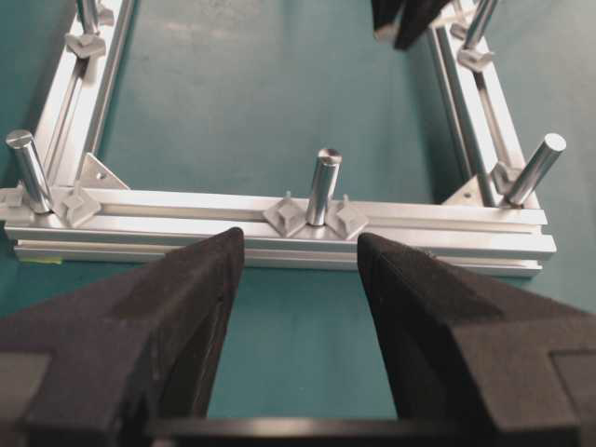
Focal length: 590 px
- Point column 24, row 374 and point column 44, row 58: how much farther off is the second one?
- About 14.4 in further away.
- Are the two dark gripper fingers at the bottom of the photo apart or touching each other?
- Apart, with a gap between
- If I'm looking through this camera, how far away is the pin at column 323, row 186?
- Roughly 12.1 in from the viewpoint.
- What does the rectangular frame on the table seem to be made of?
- It seems to be made of silvery metal, likely aluminium.
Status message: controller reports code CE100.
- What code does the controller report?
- CE100
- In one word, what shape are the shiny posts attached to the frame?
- Cylindrical
